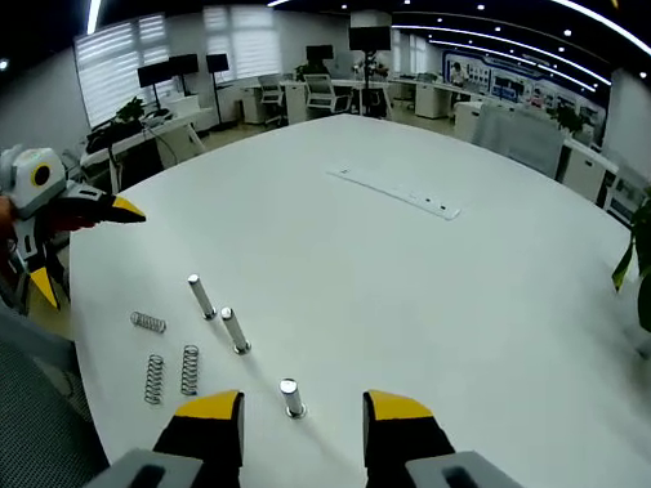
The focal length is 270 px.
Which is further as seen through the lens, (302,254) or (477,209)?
(477,209)

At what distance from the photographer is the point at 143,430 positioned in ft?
0.544

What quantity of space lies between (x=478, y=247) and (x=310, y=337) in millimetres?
295

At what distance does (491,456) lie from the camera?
0.484ft

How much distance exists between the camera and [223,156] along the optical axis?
2.476 ft

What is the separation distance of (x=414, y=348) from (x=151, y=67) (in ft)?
15.566

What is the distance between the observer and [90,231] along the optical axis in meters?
0.465

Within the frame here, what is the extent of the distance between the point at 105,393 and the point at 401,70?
771.0 cm

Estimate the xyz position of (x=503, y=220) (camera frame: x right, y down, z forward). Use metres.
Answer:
(0.344, -0.052, 0.443)

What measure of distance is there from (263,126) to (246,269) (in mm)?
4509

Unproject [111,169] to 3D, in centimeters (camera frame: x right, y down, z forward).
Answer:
(-157.6, -60.8, 151.3)

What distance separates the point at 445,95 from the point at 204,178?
5.834 m

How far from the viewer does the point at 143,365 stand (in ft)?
0.740

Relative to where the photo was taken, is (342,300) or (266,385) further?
(342,300)

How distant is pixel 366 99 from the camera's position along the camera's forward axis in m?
3.504

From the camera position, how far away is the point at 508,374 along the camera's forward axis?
21.2 centimetres

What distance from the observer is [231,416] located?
77 mm

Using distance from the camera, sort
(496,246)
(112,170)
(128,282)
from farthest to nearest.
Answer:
1. (112,170)
2. (496,246)
3. (128,282)

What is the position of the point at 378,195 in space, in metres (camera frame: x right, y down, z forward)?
(0.101, -0.094, 0.507)

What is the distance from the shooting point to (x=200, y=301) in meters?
0.266

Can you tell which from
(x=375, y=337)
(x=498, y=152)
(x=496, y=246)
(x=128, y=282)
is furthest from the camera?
(x=498, y=152)

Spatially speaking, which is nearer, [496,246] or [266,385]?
[266,385]

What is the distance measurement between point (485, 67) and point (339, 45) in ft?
12.158
